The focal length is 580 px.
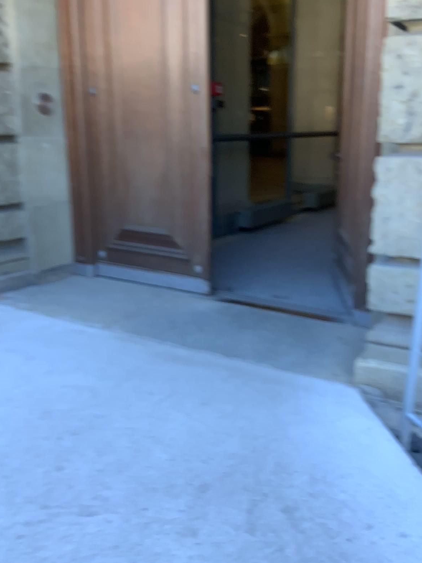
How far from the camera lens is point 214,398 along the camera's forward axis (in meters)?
2.80

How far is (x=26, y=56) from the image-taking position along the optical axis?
14.1 feet

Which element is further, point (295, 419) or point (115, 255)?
point (115, 255)

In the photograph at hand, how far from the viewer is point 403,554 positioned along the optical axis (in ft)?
6.07

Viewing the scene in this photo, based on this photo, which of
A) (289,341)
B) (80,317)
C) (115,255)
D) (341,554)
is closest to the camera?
(341,554)

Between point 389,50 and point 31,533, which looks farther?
point 389,50

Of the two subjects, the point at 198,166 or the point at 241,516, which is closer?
the point at 241,516

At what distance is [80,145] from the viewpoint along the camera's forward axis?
4.61 meters

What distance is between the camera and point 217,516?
2.04 m

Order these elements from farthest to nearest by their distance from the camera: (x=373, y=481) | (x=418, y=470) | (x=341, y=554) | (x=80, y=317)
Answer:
1. (x=80, y=317)
2. (x=418, y=470)
3. (x=373, y=481)
4. (x=341, y=554)

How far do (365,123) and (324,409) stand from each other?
1.55 metres

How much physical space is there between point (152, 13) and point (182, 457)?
3.06 m

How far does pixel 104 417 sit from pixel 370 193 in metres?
1.65

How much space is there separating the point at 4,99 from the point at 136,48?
1.04m

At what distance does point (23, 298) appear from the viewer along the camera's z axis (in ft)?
14.1

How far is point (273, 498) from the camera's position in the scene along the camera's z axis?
212cm

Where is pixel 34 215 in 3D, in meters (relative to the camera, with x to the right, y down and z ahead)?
(-1.39, -0.52, 4.60)

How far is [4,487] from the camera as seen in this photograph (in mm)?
2232

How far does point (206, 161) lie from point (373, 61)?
4.73 ft

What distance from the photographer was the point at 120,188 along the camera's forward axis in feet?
14.8

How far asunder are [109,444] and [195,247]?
2049mm

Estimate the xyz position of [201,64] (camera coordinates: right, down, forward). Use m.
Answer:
(-0.07, -1.48, 3.92)

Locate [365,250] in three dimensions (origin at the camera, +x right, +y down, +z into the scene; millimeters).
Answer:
(869, -176, 3237)
